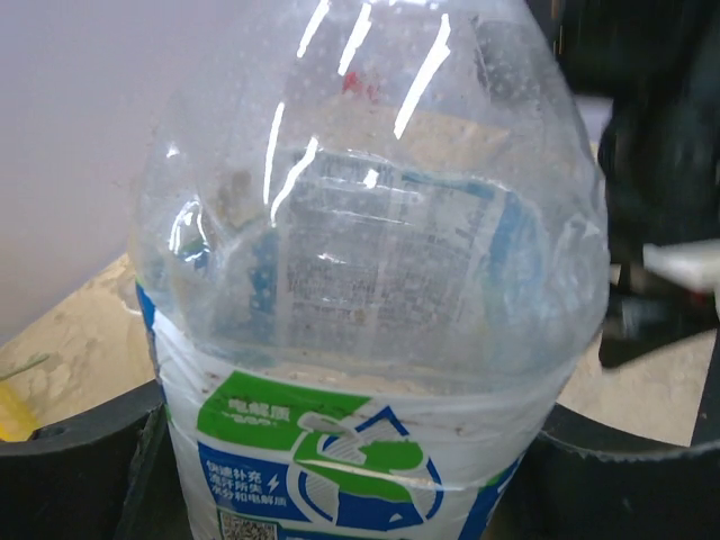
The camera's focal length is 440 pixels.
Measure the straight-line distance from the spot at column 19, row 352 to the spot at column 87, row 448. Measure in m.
Approx. 0.617 m

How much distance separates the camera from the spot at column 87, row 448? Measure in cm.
Approx. 6.1 cm

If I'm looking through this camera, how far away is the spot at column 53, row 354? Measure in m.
Approx. 0.525 m

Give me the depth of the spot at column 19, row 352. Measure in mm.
Approx. 534 mm

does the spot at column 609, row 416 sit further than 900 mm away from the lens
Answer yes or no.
No

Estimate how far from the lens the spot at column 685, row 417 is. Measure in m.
Approx. 0.394 m

